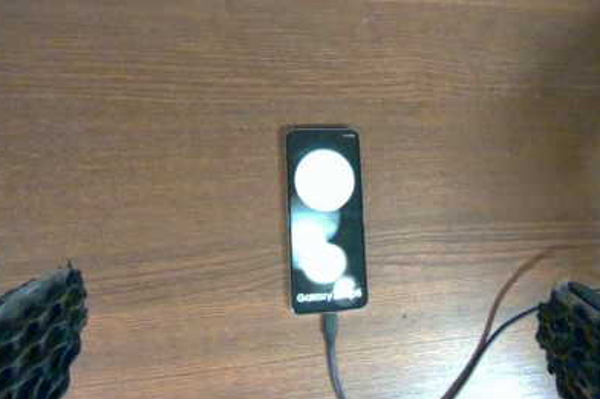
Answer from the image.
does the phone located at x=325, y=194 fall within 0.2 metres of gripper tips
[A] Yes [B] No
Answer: B
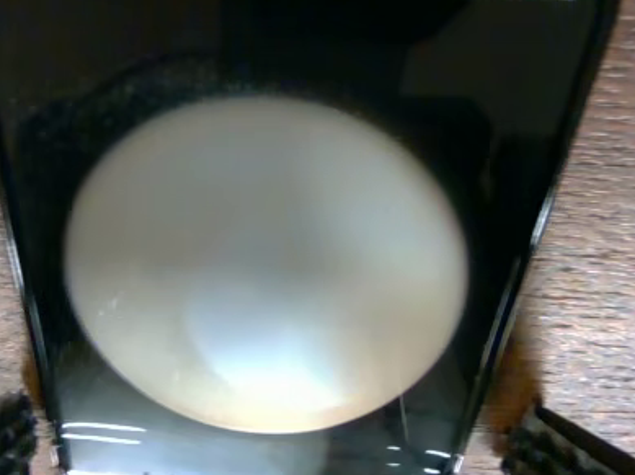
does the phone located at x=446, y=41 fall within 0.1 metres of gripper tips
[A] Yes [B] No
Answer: A
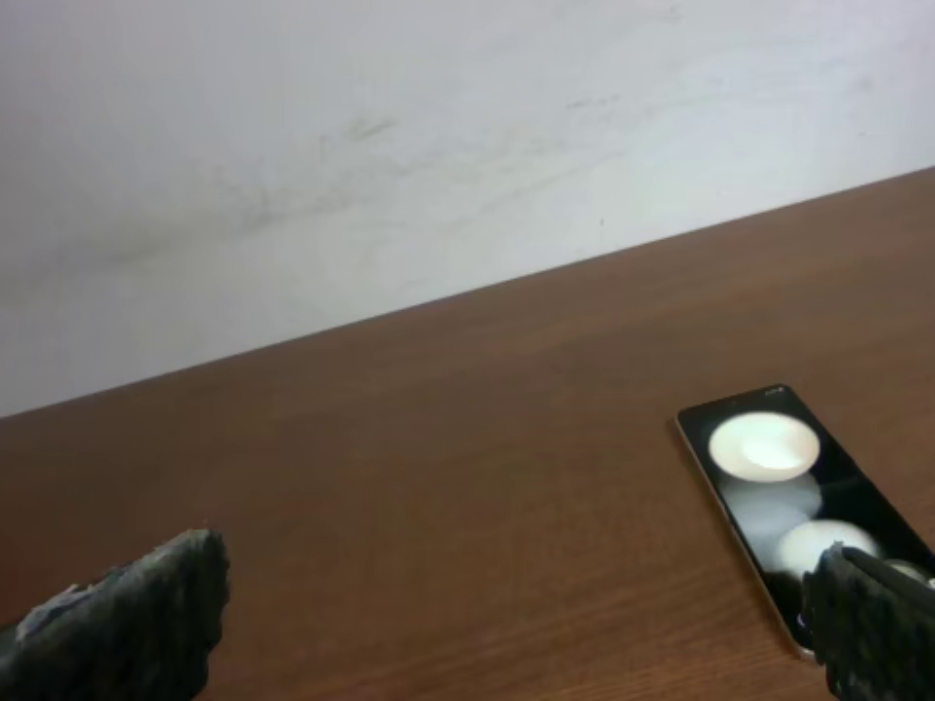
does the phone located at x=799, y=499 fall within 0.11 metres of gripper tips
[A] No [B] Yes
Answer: A
